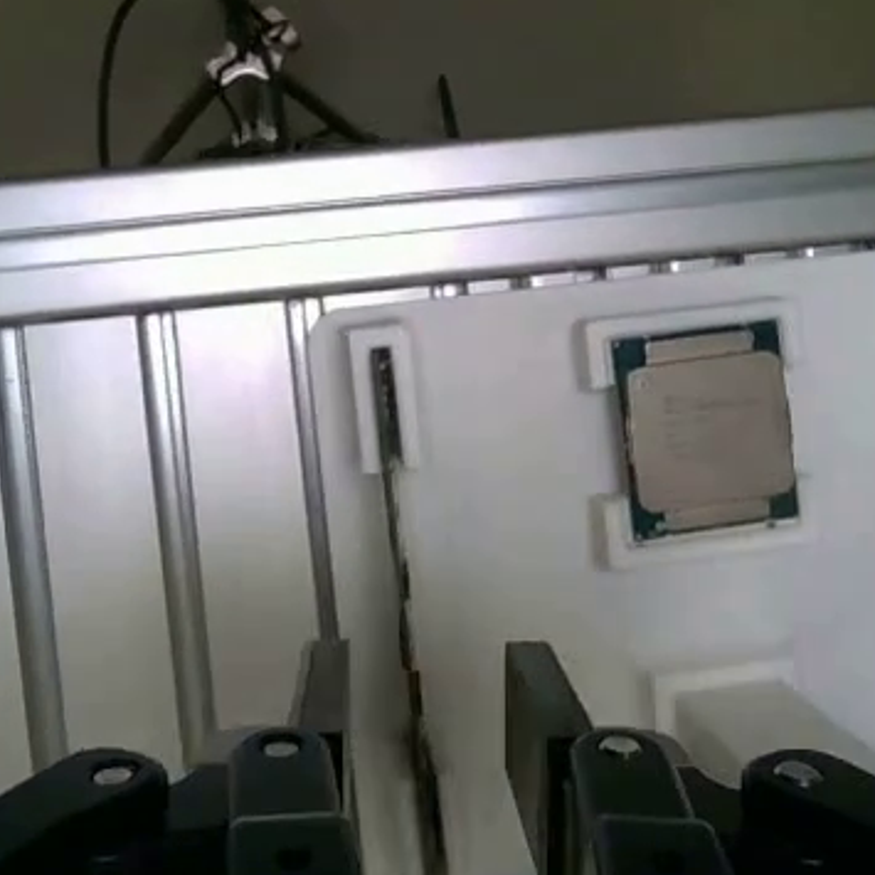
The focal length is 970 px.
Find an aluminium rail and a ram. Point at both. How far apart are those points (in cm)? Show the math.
Aluminium rail: pixel (311, 223), depth ≈ 26.3 cm
Ram: pixel (410, 632), depth ≈ 25.0 cm
Gap across the image ≈ 11.0 cm
Depth gap = 26.3 − 25.0 = 1.3 cm
Distance = √(gap across the image² + depth gap²) = √(11.0² + 1.3²) = 11.1 cm
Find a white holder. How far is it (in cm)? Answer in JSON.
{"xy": [854, 617], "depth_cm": 26.2}
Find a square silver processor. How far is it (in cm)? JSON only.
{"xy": [706, 432], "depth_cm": 24.6}
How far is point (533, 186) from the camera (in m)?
0.267
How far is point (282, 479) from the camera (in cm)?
25.9
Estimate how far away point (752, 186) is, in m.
0.273
